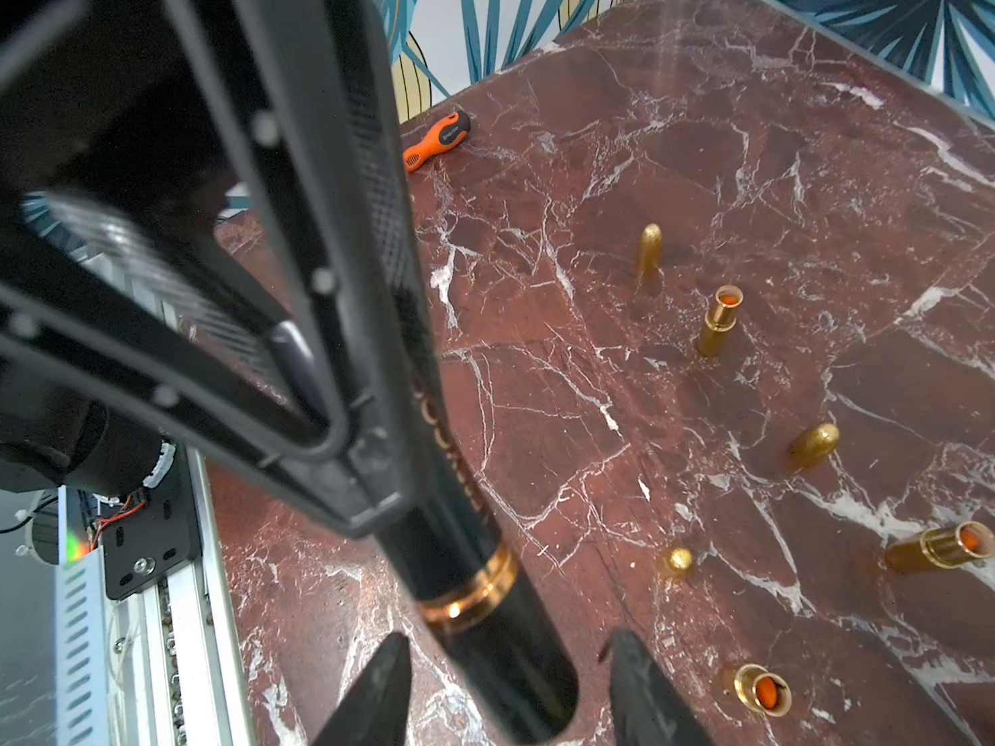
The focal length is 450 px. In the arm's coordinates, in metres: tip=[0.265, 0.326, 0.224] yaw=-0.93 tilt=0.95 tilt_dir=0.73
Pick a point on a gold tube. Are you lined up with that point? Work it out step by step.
Gold tube: pixel (944, 549)
Where the gripper would land if lowered vertically: (508, 655)
Error right in the image ≈ 0.201 m
Error up in the image ≈ 0.044 m
Image right, in the arm's axes = (cos(yaw), sin(yaw)) = (cos(-0.93), sin(-0.93)) = (0.598, -0.802)
Image up, in the arm's axes = (-sin(yaw), cos(yaw)) = (0.802, 0.598)
Move = error right * image right + error up * image up = 0.201 * (0.598, -0.802) + 0.044 * (0.802, 0.598) = (0.155, -0.135) m
Goal = tip + move = (0.265, 0.326) + (0.155, -0.135) = (0.420, 0.191) m
Distance to move = sqrt(0.155^2 + (-0.135)^2) = 0.206 m
Lined up (within 0.02 m)? 0.206 >= 0.02, so no
